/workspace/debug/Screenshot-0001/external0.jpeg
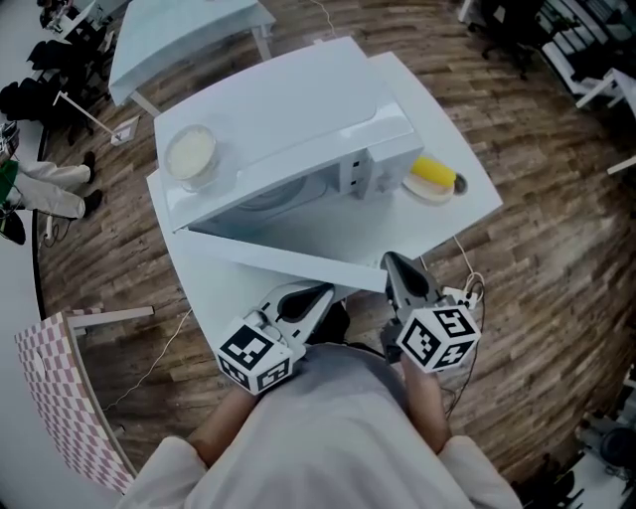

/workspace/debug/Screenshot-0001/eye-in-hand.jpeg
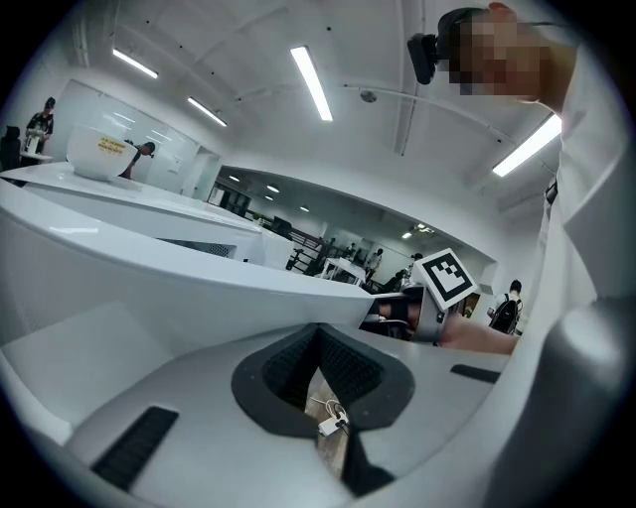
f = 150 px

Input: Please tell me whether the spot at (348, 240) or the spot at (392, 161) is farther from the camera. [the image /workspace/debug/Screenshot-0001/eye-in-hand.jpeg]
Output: the spot at (348, 240)
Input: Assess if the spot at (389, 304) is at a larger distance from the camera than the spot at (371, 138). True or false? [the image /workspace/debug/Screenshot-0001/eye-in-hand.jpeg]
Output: false
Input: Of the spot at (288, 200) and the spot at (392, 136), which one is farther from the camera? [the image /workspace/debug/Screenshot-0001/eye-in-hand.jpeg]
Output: the spot at (288, 200)
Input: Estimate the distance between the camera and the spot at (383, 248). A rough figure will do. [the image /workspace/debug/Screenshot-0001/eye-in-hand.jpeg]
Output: 4.8 meters
